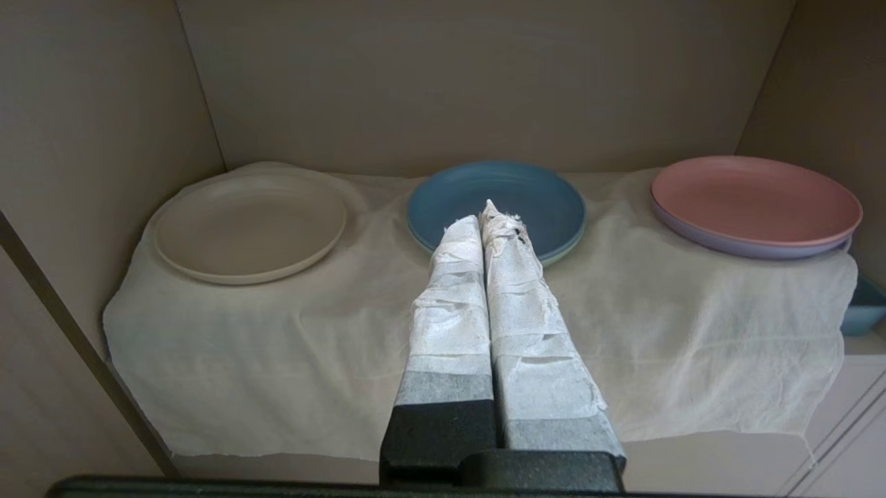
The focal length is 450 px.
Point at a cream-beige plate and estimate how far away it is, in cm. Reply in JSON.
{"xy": [250, 226], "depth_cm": 51.7}
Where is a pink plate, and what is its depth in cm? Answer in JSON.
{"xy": [756, 202], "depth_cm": 52.0}
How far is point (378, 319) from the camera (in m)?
0.426
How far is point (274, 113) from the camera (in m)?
0.637
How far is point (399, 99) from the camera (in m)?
0.625
